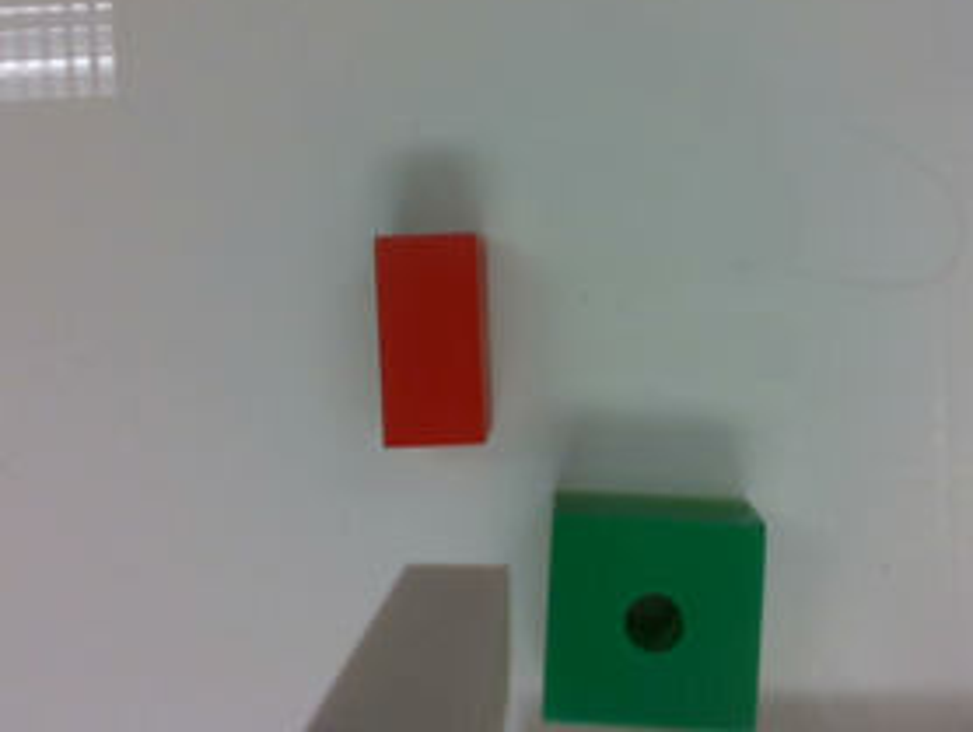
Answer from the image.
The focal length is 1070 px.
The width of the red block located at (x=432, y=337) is 3 cm.
